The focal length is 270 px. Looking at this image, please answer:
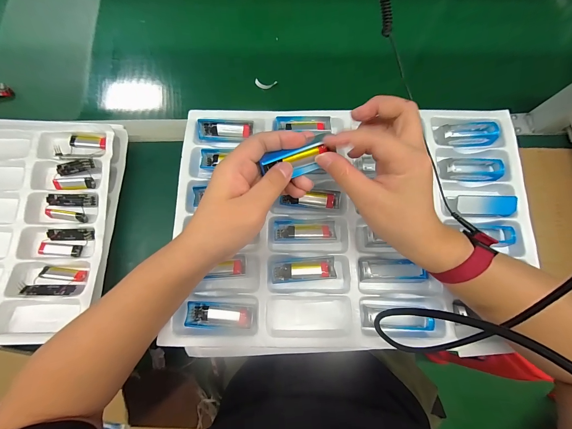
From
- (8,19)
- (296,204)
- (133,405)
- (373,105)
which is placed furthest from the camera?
(133,405)

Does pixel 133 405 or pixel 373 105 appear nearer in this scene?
pixel 373 105

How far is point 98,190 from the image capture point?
38.5cm

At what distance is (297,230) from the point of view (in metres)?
0.344

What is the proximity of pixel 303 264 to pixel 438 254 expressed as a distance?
5.87 inches

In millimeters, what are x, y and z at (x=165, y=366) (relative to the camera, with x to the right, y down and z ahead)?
(-472, 595, 1040)

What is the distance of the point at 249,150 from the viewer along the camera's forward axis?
0.795 ft

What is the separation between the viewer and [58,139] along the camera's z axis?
413mm

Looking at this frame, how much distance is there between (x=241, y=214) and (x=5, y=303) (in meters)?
0.367

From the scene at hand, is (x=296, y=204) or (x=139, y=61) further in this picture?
(x=139, y=61)

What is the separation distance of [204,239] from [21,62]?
0.622m

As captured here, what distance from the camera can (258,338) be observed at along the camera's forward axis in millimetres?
309

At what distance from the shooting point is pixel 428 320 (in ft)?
1.029

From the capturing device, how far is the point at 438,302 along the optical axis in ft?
1.066

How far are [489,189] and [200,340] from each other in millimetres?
424

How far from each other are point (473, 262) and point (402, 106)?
0.157 m

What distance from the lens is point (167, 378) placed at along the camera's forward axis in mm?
1025

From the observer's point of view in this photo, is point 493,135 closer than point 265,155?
No

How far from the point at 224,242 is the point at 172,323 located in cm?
15.6

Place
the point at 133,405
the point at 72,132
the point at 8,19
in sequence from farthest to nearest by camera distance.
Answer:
1. the point at 133,405
2. the point at 8,19
3. the point at 72,132

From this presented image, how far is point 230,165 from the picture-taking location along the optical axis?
234 millimetres

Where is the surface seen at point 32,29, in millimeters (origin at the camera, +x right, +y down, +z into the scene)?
(-512, -375, 537)

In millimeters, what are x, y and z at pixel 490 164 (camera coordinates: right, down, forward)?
(285, -70, 371)
